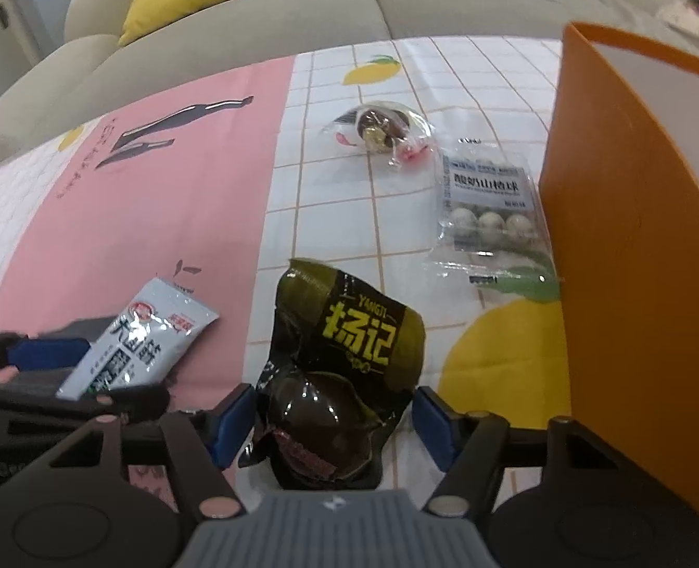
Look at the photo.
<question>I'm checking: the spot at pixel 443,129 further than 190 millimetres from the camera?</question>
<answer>Yes.</answer>
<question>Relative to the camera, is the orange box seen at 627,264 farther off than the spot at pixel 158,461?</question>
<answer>Yes.</answer>
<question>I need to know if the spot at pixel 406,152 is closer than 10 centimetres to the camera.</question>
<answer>No.</answer>
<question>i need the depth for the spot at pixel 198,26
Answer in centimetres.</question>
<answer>Around 59.8 centimetres.</answer>
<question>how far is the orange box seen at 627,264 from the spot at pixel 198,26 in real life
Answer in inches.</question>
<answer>Around 31.4 inches.</answer>
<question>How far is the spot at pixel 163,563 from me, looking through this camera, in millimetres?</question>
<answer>Around 40 millimetres.</answer>
